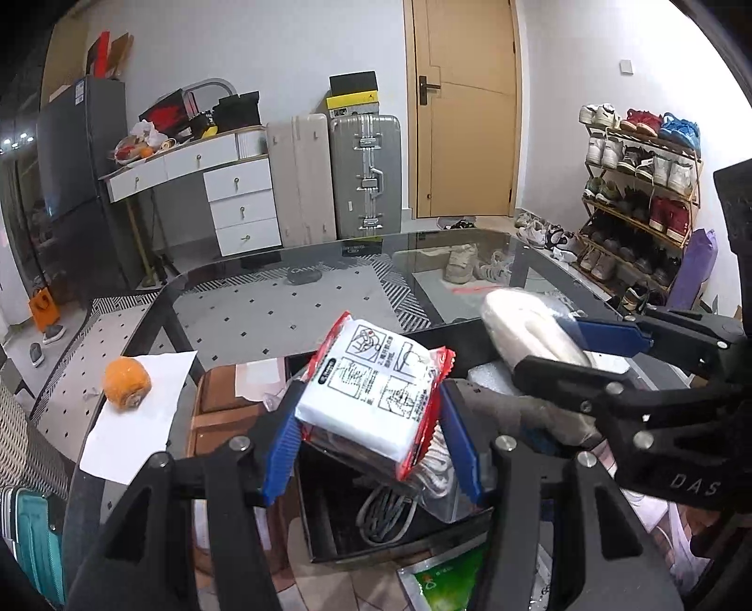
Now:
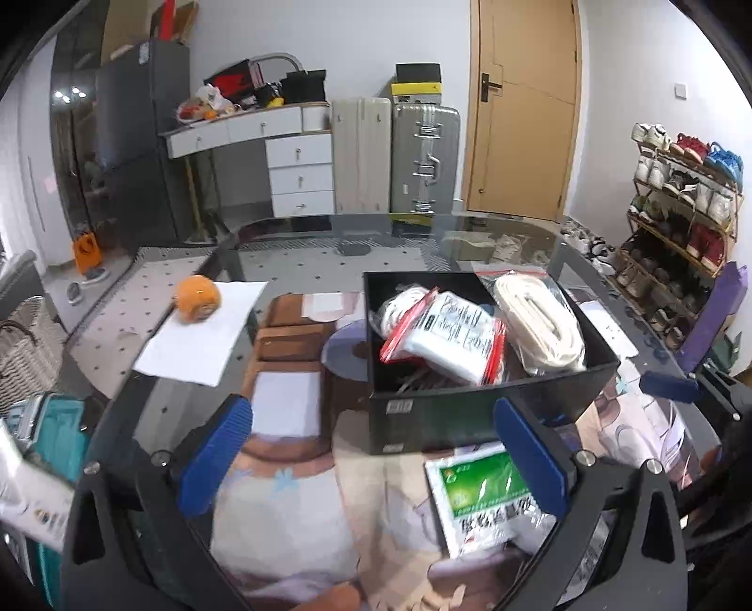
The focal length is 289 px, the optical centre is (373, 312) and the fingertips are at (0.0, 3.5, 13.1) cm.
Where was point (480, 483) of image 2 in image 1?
[468, 585]
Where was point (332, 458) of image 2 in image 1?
[291, 576]
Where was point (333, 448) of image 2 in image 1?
[290, 563]
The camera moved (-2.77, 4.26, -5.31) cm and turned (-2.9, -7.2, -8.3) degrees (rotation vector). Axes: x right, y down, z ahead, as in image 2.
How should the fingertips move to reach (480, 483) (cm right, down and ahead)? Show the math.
Match in image 1: (468, 585)
Lens distortion: too large to triangulate
Depth by eye ≈ 15.8 cm
Right of the camera ≈ 7.1 cm
Down from the camera ≈ 11.3 cm
From the fingertips = (right, down, depth) - fingertips = (7.1, 11.3, 15.8) - (0.0, 3.5, 13.1) = (7.1, 7.8, 2.7) cm
Between the fingers? no
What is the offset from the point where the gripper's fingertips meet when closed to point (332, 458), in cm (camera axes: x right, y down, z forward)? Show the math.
Match in image 1: (291, 576)
Lens distortion: too large to triangulate
Depth by eye ≈ 18.0 cm
Right of the camera ≈ -2.8 cm
Down from the camera ≈ 10.1 cm
From the fingertips = (right, down, depth) - fingertips = (-2.8, 10.1, 18.0) - (0.0, 3.5, 13.1) = (-2.8, 6.6, 4.9) cm
Between the fingers? no
